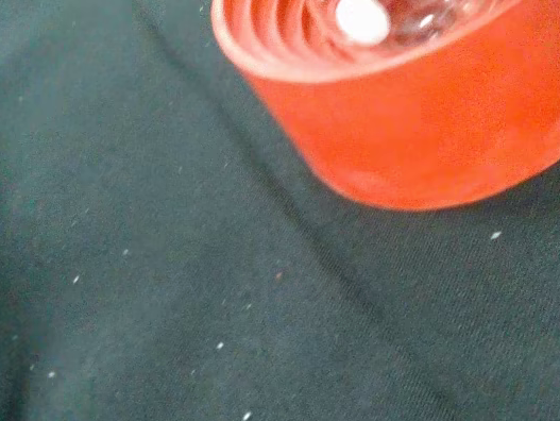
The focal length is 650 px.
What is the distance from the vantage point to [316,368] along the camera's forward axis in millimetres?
150

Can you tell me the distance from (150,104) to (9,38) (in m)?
0.13

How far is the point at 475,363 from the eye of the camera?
0.13 meters

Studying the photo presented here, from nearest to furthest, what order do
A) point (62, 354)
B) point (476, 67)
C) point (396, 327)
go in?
point (476, 67)
point (396, 327)
point (62, 354)

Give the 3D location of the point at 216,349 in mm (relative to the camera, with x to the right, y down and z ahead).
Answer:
(-16, 35, 166)

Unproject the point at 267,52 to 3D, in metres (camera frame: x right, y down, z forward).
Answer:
(-0.003, -0.038, 0.156)

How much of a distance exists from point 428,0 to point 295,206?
6.4 centimetres

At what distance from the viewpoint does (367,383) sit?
0.466 ft

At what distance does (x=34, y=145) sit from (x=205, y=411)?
0.15 m

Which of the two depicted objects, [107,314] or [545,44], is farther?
[107,314]

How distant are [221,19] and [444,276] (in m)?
0.08

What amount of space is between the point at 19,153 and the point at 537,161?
199mm

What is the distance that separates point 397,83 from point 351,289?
0.180 ft

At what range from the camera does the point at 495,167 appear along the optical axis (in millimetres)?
147

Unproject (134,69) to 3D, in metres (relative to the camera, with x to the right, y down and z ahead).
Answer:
(-0.058, -0.056, 0.262)

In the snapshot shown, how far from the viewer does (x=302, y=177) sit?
0.19m

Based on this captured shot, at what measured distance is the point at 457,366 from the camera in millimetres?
135

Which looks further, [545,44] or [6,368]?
[6,368]

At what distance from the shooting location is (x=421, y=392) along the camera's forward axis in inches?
5.33

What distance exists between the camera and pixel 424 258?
6.04 inches

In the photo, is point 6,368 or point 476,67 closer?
point 476,67

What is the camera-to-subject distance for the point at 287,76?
13.8 centimetres

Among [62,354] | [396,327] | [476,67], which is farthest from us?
[62,354]
